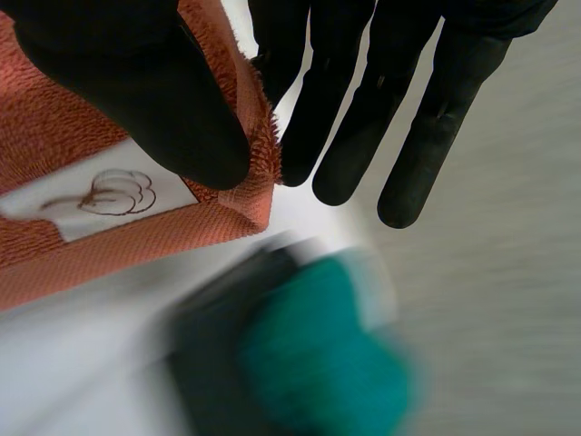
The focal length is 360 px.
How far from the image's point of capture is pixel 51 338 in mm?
230

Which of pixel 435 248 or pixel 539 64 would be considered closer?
pixel 539 64

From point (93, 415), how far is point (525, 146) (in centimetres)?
57.8

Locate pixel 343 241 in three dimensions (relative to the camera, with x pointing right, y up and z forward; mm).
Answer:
(102, -48, 653)

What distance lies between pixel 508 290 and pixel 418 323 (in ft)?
0.525

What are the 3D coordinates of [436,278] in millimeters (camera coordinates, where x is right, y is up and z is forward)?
(251, -107, 601)

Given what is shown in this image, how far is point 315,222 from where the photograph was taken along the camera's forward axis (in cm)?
60.7

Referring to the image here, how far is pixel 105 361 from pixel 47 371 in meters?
0.036

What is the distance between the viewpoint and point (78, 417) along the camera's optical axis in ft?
0.778

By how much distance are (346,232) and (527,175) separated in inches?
11.40

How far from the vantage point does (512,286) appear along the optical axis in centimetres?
54.6

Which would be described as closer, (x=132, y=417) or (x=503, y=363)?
(x=132, y=417)

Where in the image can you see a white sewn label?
(110, 194)

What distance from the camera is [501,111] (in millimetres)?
495

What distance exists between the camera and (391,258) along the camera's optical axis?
0.626m

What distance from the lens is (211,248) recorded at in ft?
1.212

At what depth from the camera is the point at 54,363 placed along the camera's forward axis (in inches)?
9.09

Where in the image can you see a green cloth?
(318, 364)

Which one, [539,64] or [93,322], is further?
[539,64]
